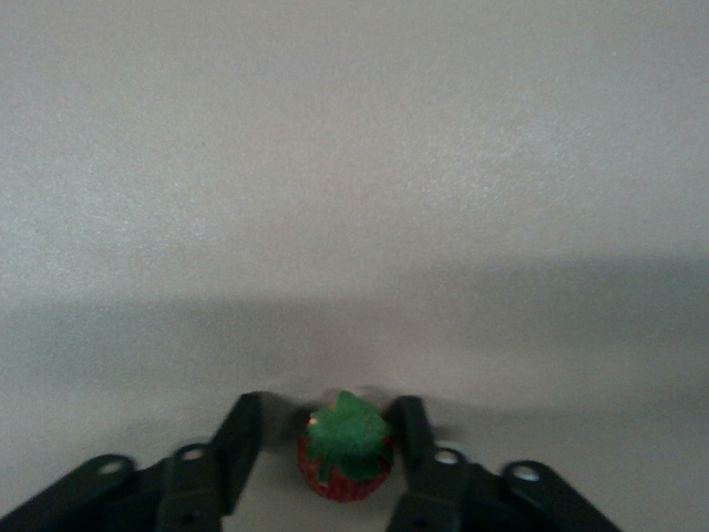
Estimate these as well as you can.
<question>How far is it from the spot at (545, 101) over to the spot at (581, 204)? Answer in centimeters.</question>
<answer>3.8 cm</answer>
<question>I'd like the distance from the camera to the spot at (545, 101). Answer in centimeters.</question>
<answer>14.7 cm</answer>
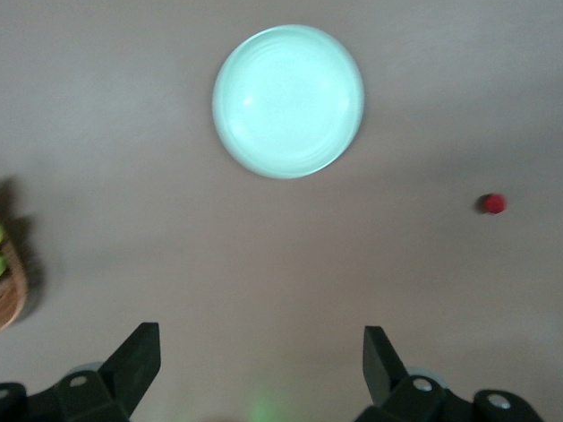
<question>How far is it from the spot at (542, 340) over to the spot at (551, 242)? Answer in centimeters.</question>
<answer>19.7 cm</answer>
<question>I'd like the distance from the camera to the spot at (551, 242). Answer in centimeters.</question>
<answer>57.6 cm</answer>
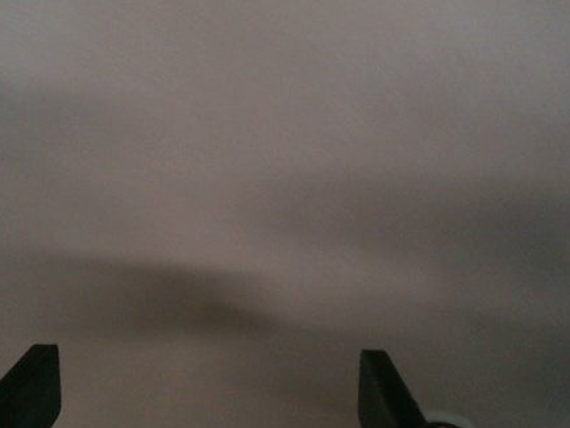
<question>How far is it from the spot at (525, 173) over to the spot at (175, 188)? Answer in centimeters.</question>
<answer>15.9 cm</answer>
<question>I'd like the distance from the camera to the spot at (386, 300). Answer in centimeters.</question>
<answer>24.5 cm</answer>
